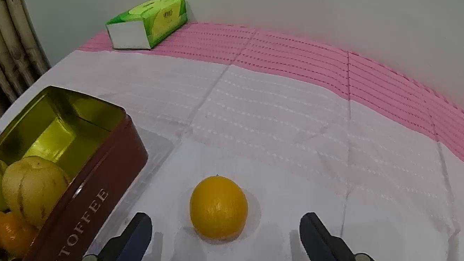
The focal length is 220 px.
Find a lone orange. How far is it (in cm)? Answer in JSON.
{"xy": [218, 208], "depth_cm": 11.9}
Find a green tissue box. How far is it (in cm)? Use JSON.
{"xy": [148, 20], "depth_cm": 27.8}
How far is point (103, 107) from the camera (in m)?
0.160
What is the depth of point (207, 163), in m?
0.174
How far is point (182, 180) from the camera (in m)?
0.165
